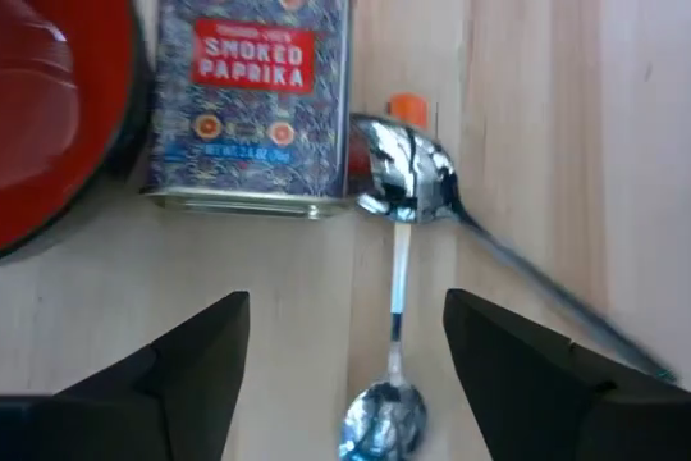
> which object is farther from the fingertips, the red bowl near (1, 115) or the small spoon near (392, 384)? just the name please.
the red bowl
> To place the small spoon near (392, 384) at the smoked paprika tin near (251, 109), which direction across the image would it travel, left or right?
left
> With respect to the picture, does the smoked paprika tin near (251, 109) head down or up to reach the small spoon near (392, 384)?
down
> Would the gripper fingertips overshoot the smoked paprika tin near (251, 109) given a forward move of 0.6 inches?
nope
